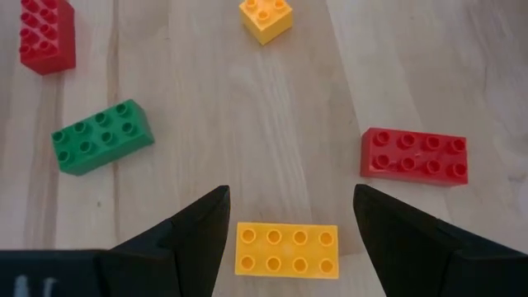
Q1. If the red block at (412, 155) and the green block at (101, 136) traded places, would the red block at (412, 155) then be on the left or right of the green block at (101, 136) in the photo?
A1. left

Q2. If each object's y is its pixel distance from the top edge of the image, which is nearer zero, the small yellow block at (266, 18) or the green block at (101, 136)?
A2. the small yellow block

Q3. Would the left-right distance between the green block at (101, 136) and the small yellow block at (266, 18) start shrinking if the green block at (101, 136) rolled toward the right of the picture?
A3. yes

Q4. To increase the gap between the small yellow block at (266, 18) and the red block at (412, 155) by moving only the small yellow block at (266, 18), do I sweep it right or left in the image?
A4. left

